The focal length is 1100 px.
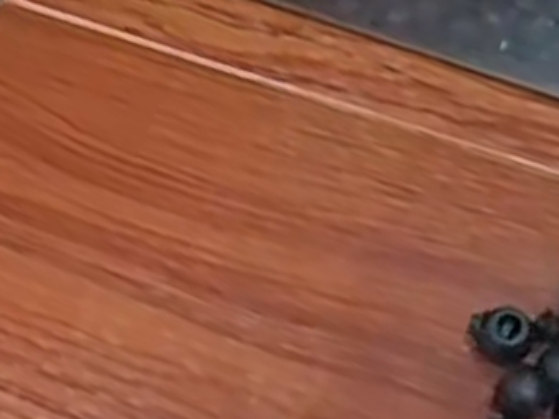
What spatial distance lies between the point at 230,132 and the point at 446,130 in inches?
2.84

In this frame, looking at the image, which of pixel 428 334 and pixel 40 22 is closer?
pixel 428 334

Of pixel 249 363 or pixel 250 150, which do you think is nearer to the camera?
pixel 249 363

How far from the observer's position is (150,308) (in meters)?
0.331

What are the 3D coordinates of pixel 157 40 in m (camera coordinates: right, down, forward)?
(-0.043, -0.060, 0.392)

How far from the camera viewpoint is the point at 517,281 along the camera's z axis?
1.120 ft

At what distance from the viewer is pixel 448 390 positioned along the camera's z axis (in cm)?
32.0

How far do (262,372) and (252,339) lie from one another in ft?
0.035

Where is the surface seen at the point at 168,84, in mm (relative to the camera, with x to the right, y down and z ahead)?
(-38, -43, 378)

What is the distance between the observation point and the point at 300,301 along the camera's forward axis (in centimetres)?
33.2

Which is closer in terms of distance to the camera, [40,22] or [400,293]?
[400,293]

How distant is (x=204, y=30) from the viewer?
0.396m

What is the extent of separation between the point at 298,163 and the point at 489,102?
0.071m

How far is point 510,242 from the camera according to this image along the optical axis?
34.9 cm

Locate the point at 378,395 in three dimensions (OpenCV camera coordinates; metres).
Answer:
(0.029, 0.054, 0.318)

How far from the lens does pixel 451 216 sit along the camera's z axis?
35.1 centimetres

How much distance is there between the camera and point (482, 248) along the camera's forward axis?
0.346 metres

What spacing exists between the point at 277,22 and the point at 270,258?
10.0 cm

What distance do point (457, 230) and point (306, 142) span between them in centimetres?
5.8

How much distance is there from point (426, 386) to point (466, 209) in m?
0.064

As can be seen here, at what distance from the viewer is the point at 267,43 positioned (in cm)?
39.1
